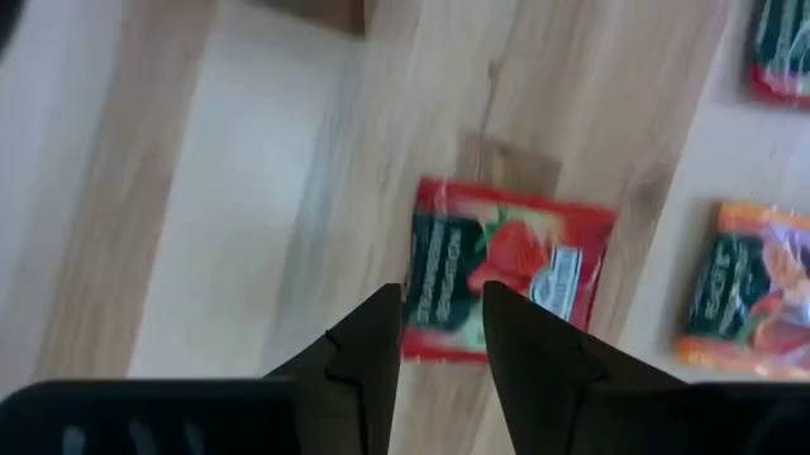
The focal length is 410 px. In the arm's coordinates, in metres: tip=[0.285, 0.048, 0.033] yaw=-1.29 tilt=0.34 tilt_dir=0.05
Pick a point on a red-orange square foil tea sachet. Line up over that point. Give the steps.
Red-orange square foil tea sachet: at (522, 240)
Spot straight below the gripper: (427, 282)
Error right in the image ≈ 0.033 m
Error up in the image ≈ 0.014 m
Image right, in the arm's axes = (cos(yaw), sin(yaw)) = (cos(-1.29), sin(-1.29)) = (0.277, -0.961)
Image up, in the arm's axes = (-sin(yaw), cos(yaw)) = (0.961, 0.277)
Move = error right * image right + error up * image up = 0.033 * (0.277, -0.961) + 0.014 * (0.961, 0.277) = (0.023, -0.028) m
Goal = tip + move = (0.285, 0.048) + (0.023, -0.028) = (0.308, 0.020) m
Length of the move = sqrt(0.023^2 + (-0.028)^2) = 0.036 m
Already lined up (within 0.02 m)? 0.036 >= 0.02, so no
